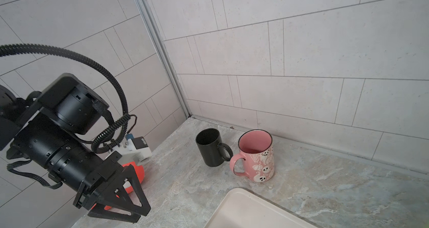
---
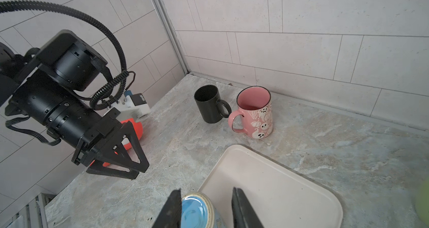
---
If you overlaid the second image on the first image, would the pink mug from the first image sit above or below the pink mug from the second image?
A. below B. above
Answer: A
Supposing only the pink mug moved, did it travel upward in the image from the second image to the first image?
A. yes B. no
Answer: B
